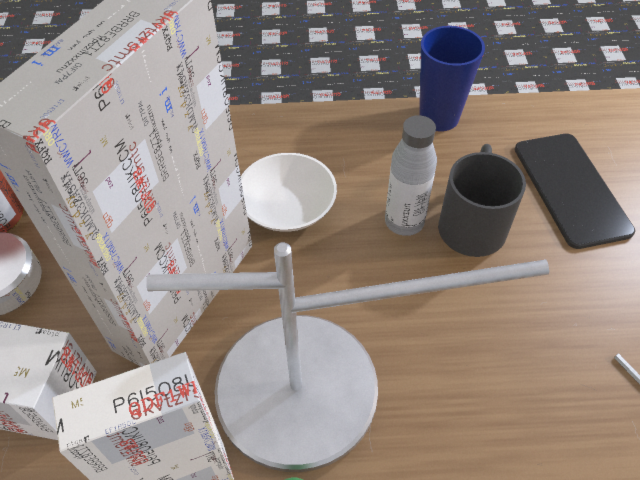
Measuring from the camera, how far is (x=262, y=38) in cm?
210.7

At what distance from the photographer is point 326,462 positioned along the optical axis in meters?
0.532

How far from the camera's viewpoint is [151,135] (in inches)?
17.28

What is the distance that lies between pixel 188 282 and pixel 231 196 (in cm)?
18.3

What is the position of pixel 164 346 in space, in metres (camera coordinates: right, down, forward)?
(-0.143, 0.098, 0.583)

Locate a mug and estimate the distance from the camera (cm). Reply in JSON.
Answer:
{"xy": [485, 188], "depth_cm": 68.3}

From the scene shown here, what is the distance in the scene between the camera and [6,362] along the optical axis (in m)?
0.515

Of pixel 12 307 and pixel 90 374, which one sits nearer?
pixel 90 374

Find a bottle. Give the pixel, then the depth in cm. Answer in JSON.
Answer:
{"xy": [411, 177], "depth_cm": 60.9}

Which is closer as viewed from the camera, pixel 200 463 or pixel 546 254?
pixel 200 463

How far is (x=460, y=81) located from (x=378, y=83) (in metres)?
1.300

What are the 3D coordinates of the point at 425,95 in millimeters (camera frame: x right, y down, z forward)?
(124, -169, 743)

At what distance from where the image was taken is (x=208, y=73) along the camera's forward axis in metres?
0.473

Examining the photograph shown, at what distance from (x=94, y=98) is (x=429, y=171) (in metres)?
0.334

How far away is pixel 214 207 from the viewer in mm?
565

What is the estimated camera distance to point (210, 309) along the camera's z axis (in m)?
0.633

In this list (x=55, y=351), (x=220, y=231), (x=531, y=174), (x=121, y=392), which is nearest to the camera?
(x=121, y=392)

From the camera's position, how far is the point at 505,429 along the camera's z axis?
558 mm

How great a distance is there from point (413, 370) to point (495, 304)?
4.44 inches
